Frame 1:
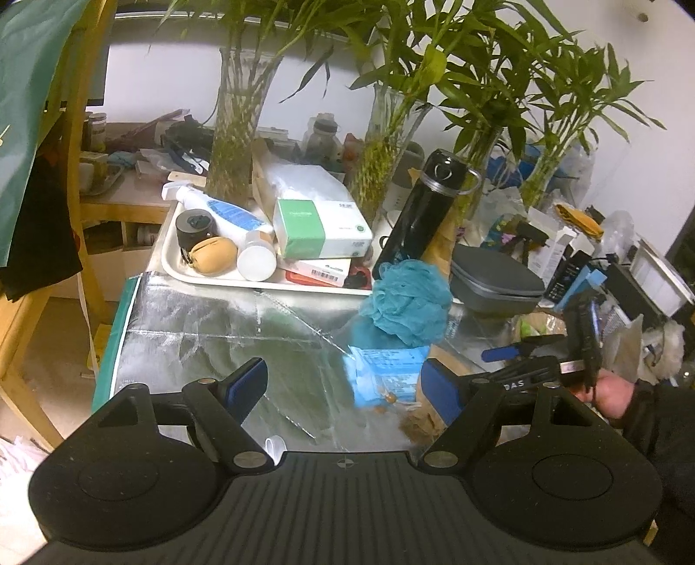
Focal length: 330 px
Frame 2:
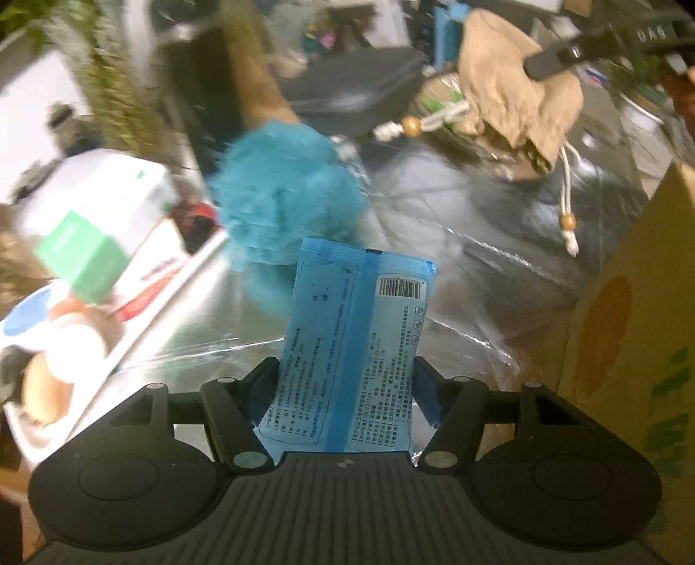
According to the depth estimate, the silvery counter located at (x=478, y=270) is 25.8 cm from the camera.
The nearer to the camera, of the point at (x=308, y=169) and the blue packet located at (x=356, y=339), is the blue packet located at (x=356, y=339).
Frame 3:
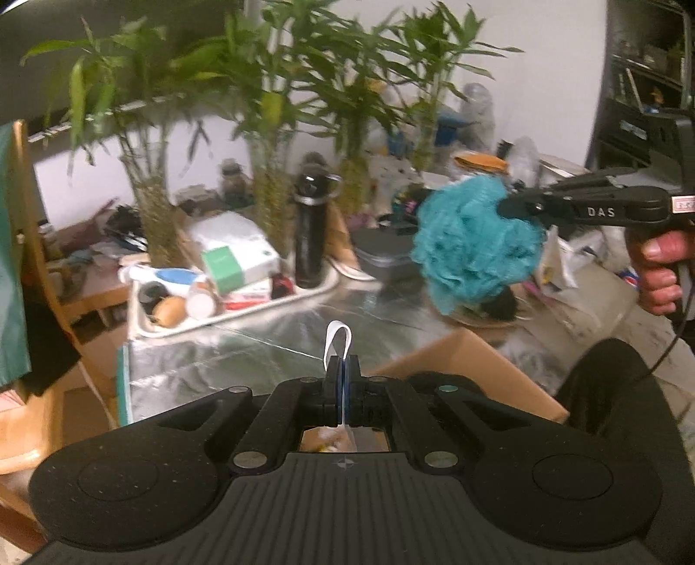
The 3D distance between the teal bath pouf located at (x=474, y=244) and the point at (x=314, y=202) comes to 35.7 cm.
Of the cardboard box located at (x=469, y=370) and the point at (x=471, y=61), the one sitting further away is the point at (x=471, y=61).
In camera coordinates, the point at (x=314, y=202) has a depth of 54.4 cm.
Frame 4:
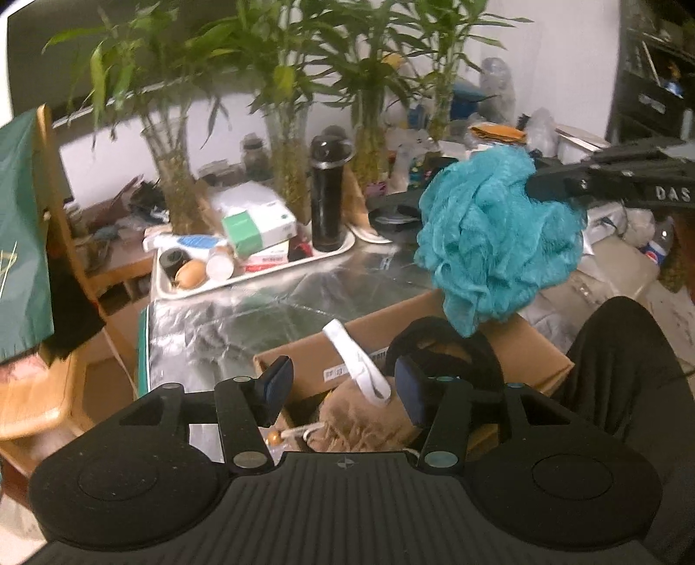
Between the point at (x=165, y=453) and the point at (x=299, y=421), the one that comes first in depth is the point at (x=165, y=453).
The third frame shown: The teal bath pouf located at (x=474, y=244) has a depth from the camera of 24.5 cm.
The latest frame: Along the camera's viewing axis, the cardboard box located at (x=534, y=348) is 28.8 cm out.
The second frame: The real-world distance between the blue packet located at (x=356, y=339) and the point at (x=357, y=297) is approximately 2.2 cm.
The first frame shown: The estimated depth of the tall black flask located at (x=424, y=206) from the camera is 44.0 cm.
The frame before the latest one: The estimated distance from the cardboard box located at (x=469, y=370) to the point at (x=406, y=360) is 9.8 cm.
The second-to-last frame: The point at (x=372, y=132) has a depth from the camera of 120.0 cm.
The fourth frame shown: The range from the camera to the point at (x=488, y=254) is 17.4 cm.
